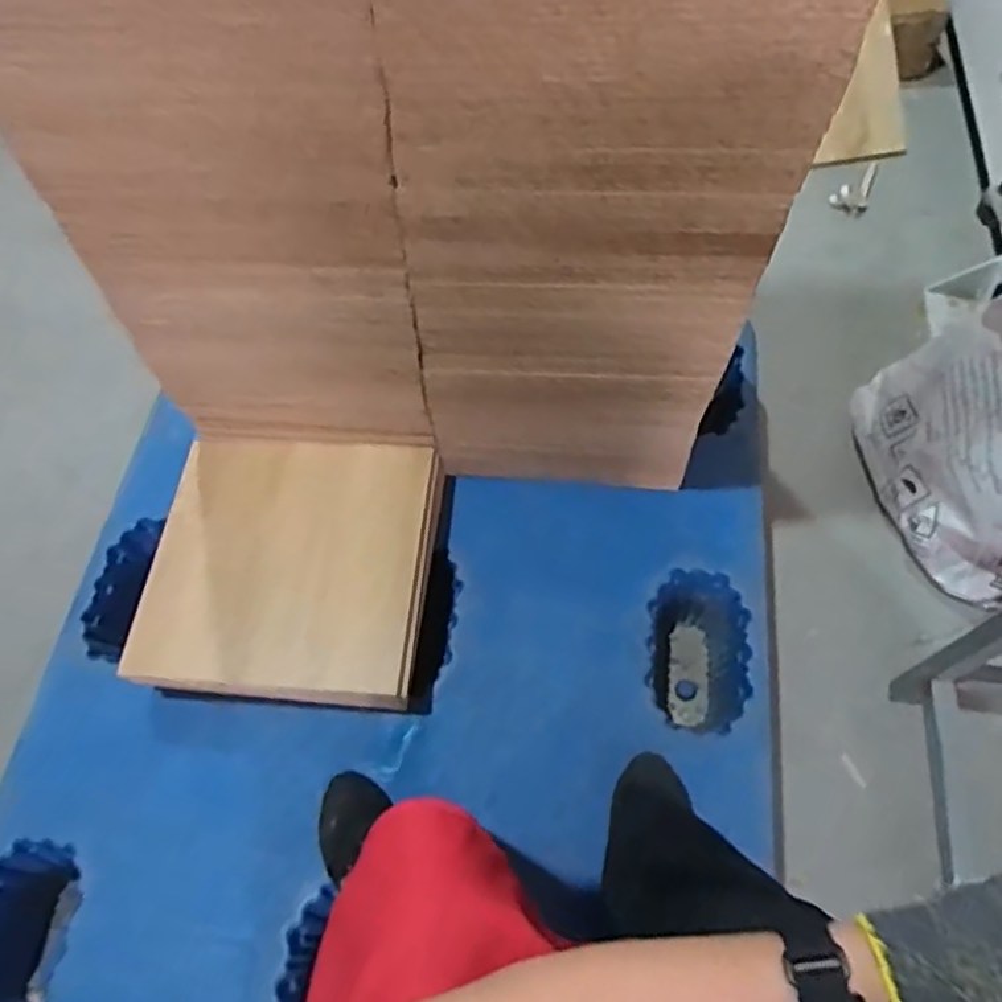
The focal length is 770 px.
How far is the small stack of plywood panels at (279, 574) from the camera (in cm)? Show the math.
Opposite edges: (148, 574), (428, 574)
Actual span: about 38.9 cm
Span in the image = 428 - 148 = 280 px
Depth = focal length * actual span / span in the image = 770 * 38.9 / 280 = 107.0 cm
